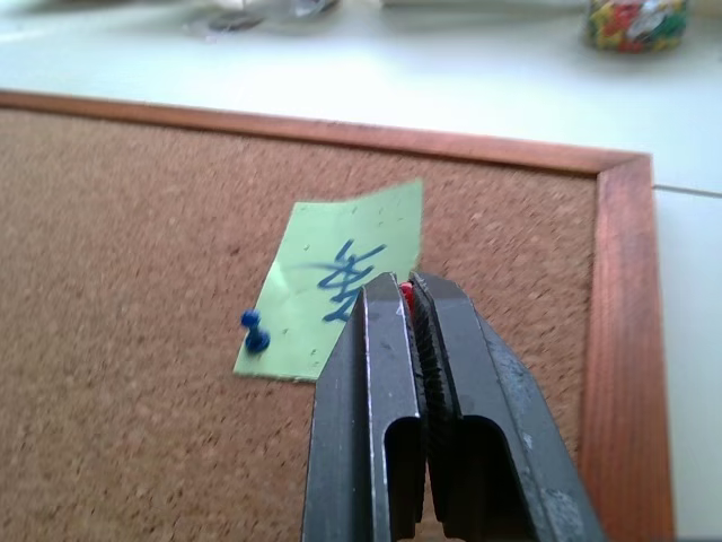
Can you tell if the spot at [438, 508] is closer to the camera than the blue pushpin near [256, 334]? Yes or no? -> Yes
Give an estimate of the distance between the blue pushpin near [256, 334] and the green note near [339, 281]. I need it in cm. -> Close to 3 cm.
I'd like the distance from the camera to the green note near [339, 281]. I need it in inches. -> Roughly 6 in.
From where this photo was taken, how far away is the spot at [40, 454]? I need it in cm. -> Around 11 cm.
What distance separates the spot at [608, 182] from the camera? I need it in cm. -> It's roughly 16 cm from the lens.
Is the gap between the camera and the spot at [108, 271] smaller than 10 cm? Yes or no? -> No
